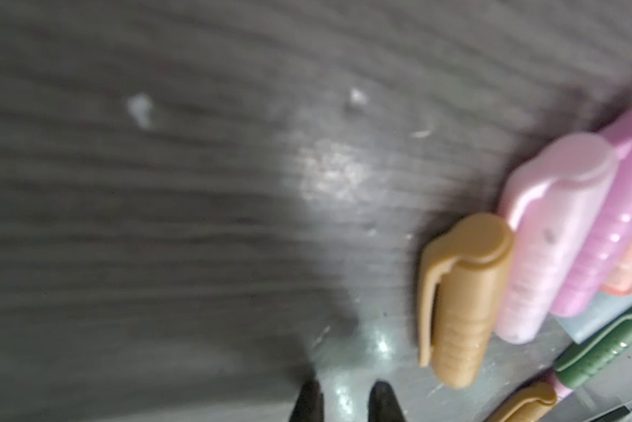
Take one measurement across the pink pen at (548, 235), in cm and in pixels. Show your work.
Actual span ~ 1.8 cm
Opposite edges: (497, 210), (577, 250)
Apparent span = sqrt((577 - 497)**2 + (250 - 210)**2) = 89 px
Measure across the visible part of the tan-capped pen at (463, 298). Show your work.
Actual span ~ 1.7 cm
Opposite edges: (418, 290), (498, 305)
Apparent span = sqrt((498 - 418)**2 + (305 - 290)**2) = 81 px
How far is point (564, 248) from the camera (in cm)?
7.2
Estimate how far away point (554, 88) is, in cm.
6.1
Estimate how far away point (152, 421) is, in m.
0.077
